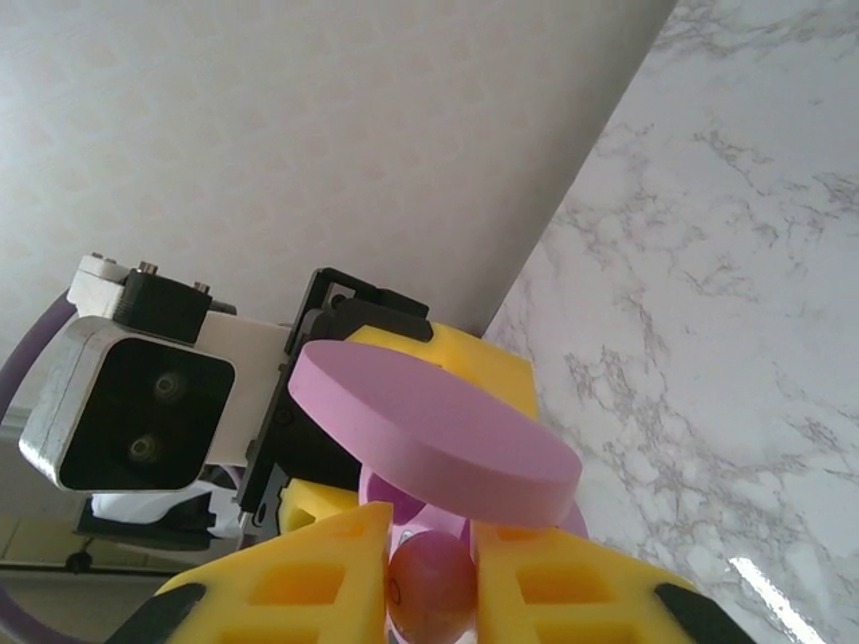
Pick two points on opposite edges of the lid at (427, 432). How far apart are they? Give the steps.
Actual size ≈ 5.0 cm
Edge pixels: (296, 361), (570, 510)
Size in the image = √((570 - 296)² + (510 - 361)²) = 312 px
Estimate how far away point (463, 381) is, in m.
0.095
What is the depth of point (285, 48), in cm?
55.2
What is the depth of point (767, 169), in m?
0.444
